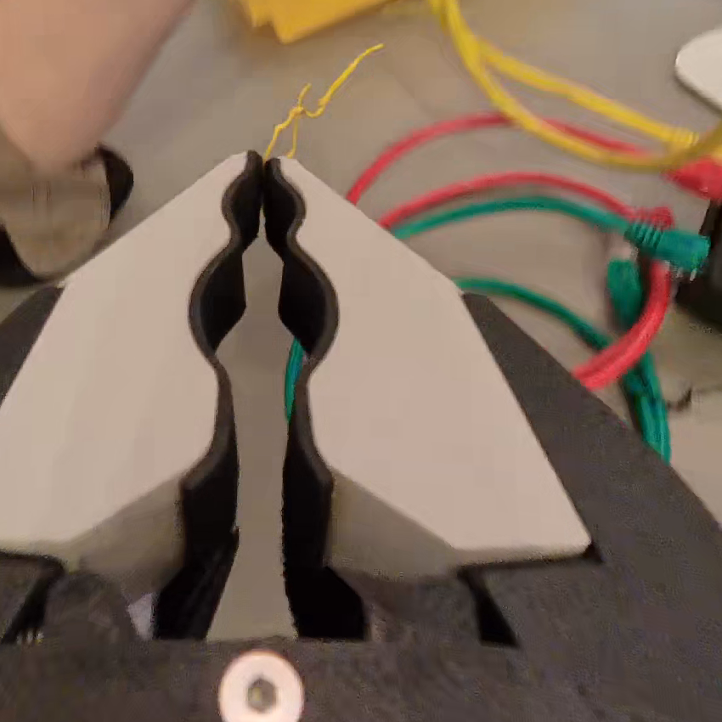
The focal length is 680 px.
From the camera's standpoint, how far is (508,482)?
0.077m

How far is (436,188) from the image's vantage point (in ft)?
1.269

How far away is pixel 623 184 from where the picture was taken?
0.366 meters

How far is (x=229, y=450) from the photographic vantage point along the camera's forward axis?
7.7 centimetres

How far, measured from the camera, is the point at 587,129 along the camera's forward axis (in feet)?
1.277

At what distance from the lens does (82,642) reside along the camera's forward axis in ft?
0.183

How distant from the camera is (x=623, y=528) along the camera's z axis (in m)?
0.075

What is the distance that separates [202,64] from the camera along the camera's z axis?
505 mm

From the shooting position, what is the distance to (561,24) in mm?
446
